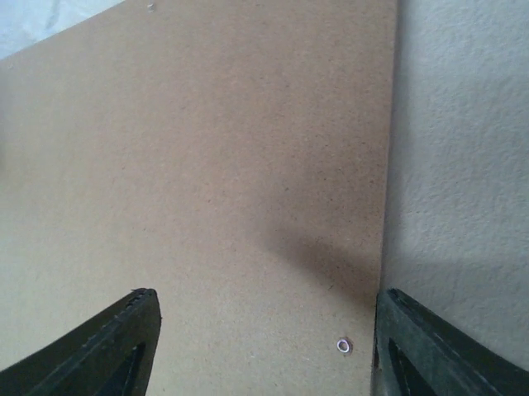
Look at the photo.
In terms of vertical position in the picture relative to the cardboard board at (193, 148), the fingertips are further down.
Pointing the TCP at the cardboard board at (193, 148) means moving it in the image up.
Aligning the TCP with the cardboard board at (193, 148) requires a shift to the left.
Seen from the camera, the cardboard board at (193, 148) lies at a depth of 6 inches.
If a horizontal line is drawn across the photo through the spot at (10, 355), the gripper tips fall above it.
